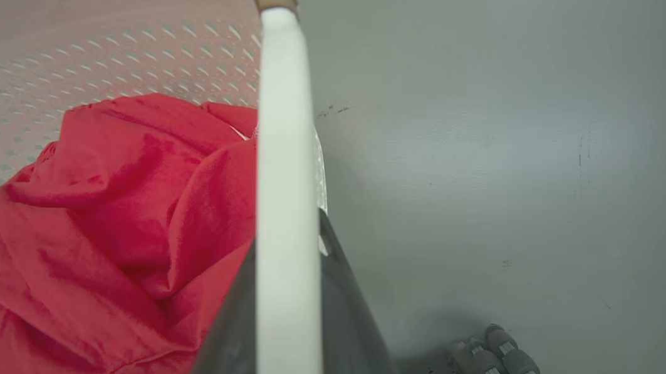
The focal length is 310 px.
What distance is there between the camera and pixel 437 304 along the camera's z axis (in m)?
0.311

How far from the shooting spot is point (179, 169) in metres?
0.163

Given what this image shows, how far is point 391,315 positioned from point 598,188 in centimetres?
22.5

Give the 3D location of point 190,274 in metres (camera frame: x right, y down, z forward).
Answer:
(-0.070, 0.043, 0.144)

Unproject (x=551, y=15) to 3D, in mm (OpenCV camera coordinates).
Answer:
(208, -164, 315)

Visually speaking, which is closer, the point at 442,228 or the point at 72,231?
the point at 72,231

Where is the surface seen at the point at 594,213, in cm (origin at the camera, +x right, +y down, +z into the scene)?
(23.8, 2.5, 29.5)

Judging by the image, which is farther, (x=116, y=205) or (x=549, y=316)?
(x=549, y=316)

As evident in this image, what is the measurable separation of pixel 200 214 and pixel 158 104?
0.080 metres

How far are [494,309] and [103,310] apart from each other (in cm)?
31.6

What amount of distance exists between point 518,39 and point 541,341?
293mm

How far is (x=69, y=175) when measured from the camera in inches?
5.96

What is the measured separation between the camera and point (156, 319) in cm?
13.2

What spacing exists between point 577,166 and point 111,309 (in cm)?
37.5

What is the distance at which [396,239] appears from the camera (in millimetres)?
327

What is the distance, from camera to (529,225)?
0.994 feet

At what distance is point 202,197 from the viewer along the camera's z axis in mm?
143

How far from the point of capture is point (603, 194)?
29.4 centimetres

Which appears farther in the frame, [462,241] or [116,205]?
[462,241]

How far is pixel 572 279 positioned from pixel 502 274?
0.062 meters

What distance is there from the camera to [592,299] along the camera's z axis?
29.2cm
